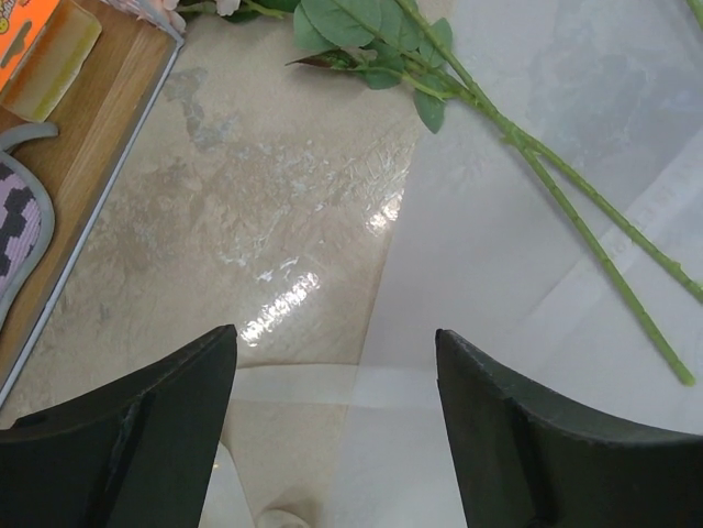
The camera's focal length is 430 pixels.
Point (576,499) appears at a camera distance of 57 mm.
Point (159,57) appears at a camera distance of 258 mm.
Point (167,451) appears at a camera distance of 92 mm.
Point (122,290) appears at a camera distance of 273 mm.
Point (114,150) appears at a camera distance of 260 mm.
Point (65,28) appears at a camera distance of 234 mm.
